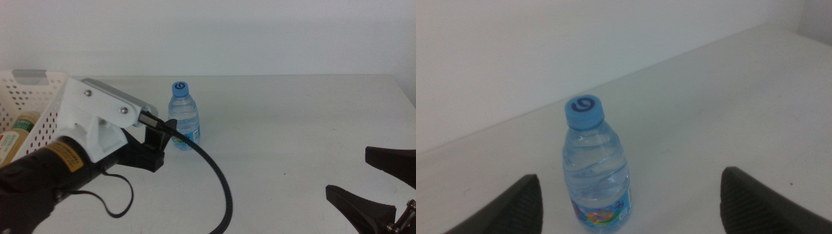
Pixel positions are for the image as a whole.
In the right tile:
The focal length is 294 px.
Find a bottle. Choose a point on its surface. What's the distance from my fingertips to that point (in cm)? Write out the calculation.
Where the fingertips would meet: at (633, 193), depth ≈ 11.9 cm
Bottle: at (596, 170), depth ≈ 26.1 cm
Ahead = object depth - fingertip depth = 26.1 - 11.9 = 14.2 cm
Right of the fingertips ≈ -2.8 cm
Down from the fingertips ≈ 1.6 cm
Distance = sqrt(ahead^2 + right^2 + down^2) = sqrt(14.2^2 + (-2.8)^2 + 1.6^2) = 14.6 cm
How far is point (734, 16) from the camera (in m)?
0.66
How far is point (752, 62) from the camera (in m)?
0.60
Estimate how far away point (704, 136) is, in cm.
43.9
